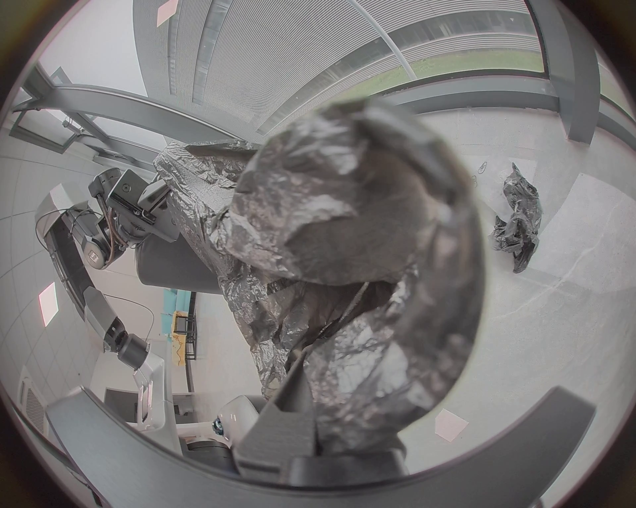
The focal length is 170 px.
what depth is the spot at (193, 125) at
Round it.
0.75 m

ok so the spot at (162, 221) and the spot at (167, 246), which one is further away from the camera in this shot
the spot at (167, 246)

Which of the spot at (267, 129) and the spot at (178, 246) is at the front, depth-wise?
the spot at (178, 246)

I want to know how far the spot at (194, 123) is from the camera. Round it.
0.75 m

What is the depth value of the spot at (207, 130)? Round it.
0.81 m

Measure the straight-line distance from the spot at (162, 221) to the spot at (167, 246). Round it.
0.09 m

